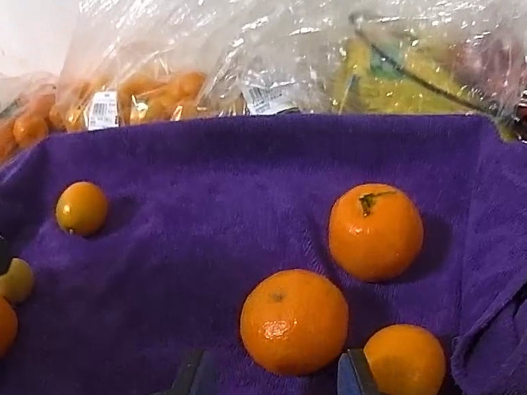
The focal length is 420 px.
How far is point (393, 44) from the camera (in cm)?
24.0
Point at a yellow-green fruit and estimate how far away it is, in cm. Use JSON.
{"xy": [13, 286], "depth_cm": 20.4}
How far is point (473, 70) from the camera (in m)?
0.219
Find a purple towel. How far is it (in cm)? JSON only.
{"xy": [219, 204], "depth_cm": 24.4}
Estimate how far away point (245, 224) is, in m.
0.227
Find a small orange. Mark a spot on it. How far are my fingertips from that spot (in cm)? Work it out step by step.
Where the fingertips would meet: at (278, 369), depth ≈ 12.9 cm
Small orange: at (294, 317), depth ≈ 14.7 cm
Forward = object depth - fingertip depth = 14.7 - 12.9 = 1.8 cm
Right of the fingertips ≈ 0.6 cm
Down from the fingertips ≈ -1.4 cm
Distance = √(forward² + right² + down²) = √(1.8² + 0.6² + (-1.4)²) = 2.4 cm
